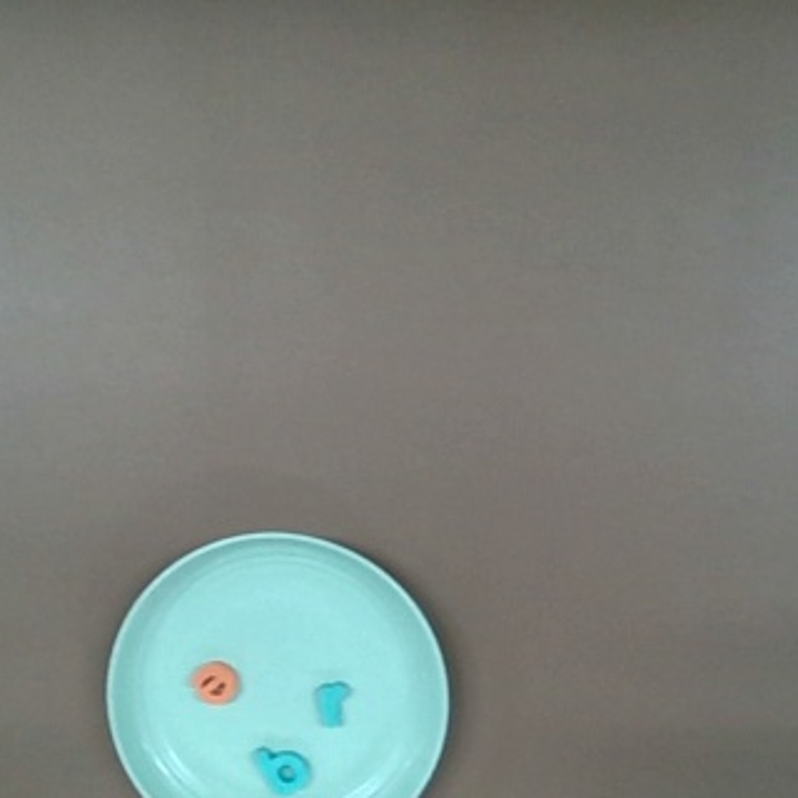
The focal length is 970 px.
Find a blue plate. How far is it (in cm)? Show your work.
Position in the image: (300, 769)
Opposite edges: (108, 699), (447, 699)
Apparent size = 447 − 108 = 339 px
Real size ≈ 19.8 cm
Depth = focal length × real size ÷ apparent size = 970 × 19.8 ÷ 339 = 56.7 cm
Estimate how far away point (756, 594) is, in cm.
55.3
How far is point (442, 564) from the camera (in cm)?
56.5
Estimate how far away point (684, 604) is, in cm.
55.6
